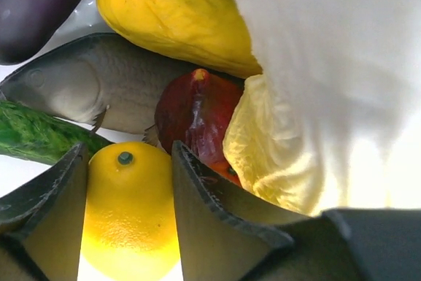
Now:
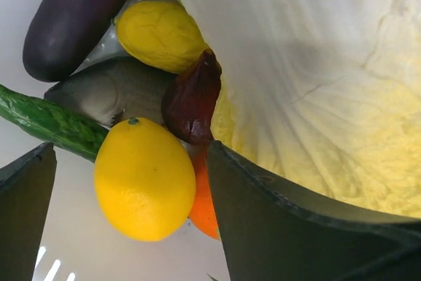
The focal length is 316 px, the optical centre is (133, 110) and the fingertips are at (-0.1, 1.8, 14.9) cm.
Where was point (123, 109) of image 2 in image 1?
[107, 105]
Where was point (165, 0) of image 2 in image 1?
out of view
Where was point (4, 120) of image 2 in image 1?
out of view
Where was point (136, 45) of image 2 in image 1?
[125, 22]
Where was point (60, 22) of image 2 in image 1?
out of view
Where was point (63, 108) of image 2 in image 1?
[25, 110]
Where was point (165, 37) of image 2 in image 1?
[166, 15]
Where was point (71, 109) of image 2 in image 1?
[37, 107]
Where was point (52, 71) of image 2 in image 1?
[8, 53]
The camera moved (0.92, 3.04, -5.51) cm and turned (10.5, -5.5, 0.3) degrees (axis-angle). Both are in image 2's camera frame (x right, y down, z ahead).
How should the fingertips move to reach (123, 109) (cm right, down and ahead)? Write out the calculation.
In image 1: (107, 105)
Lens distortion: small
Corrected for the turn = (107, 105) rotated by (-10.5, 5.5, -0.3) degrees = (137, 163)
Parallax in y = 163 - 109 = 54 px
Pixels from centre = 163 - 110 = 53 px
Depth = (focal length · move down - pixels from centre · move ahead) / parallax = (316 · 3.04 - 53 · (-5.51)) / 54 = (960.64 - (-292.03)) / 54 = 1252.67 / 54 = 23.2 cm
Right of the camera = (x - centre x) · depth / focal length = (123 - 133) · 23.2 / 316 = -0.7 cm
Down from the camera = (y - centre y) · depth / focal length = (109 - 110) · 23.2 / 316 = -0.1 cm
From the fingertips = (right, down, depth) - fingertips = (-0.7, -0.1, 23.2) - (-0.1, 1.8, 14.9) = (-0.6, -1.9, 8.3) cm
Would closing now pinch that exact spot? no
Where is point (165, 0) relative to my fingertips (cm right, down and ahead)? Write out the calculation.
In image 1: out of view, so can't triangulate
Depth by eye ≈ 23.7 cm
Right of the camera = (x - centre x) · depth / focal length = (165 - 133) · 23.7 / 316 = 2.4 cm
Down from the camera = (y - centre y) · depth / focal length = (0 - 110) · 23.7 / 316 = -8.2 cm
From the fingertips = (right, down, depth) - fingertips = (2.4, -8.2, 23.7) - (-0.1, 1.8, 14.9) = (2.5, -10.0, 8.8) cm
Would closing now pinch that exact spot? no
